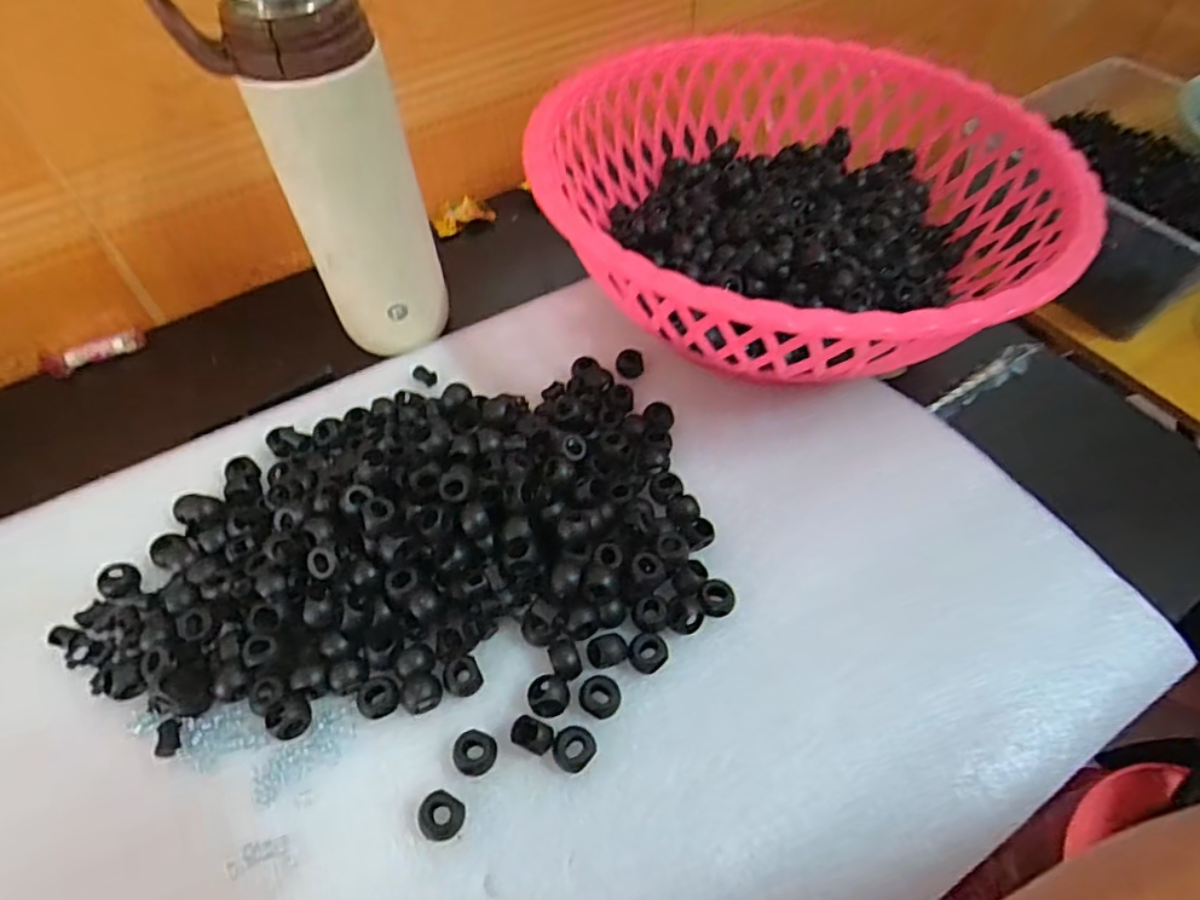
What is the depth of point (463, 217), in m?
0.52
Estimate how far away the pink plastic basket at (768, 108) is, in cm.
42.7
